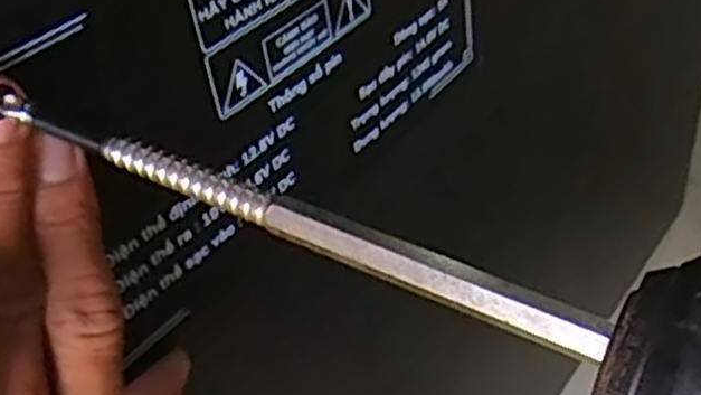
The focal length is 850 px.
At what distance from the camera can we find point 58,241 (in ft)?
0.665

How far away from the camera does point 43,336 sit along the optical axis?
0.199 meters

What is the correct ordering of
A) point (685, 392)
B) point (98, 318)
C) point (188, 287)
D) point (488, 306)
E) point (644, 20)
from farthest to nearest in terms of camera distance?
1. point (644, 20)
2. point (188, 287)
3. point (98, 318)
4. point (488, 306)
5. point (685, 392)

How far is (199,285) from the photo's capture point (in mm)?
670

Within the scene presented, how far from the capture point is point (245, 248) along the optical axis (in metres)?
0.672

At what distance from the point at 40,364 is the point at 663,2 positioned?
2.180 ft

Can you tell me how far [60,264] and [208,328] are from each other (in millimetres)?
478

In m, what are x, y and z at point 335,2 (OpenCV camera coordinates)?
(-0.005, -0.065, 0.282)

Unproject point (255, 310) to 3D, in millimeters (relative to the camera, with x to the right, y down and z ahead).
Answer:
(-74, 88, 671)

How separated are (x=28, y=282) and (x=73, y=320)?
0.043 feet

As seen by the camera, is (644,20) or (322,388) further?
(644,20)

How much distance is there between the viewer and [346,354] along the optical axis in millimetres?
680

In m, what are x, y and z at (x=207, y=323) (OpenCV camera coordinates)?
(-0.111, 0.098, 0.670)

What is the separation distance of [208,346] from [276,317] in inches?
2.25

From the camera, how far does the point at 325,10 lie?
0.915 feet

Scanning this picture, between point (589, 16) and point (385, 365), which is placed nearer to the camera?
point (385, 365)

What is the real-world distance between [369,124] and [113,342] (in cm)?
14.4

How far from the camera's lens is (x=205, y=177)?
0.155 metres

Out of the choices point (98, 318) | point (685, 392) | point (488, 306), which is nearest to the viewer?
point (685, 392)

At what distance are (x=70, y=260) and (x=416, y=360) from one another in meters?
0.508

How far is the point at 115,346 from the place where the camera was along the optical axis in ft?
0.668

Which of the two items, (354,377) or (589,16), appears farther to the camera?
(589,16)

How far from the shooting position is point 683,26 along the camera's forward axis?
0.739 m
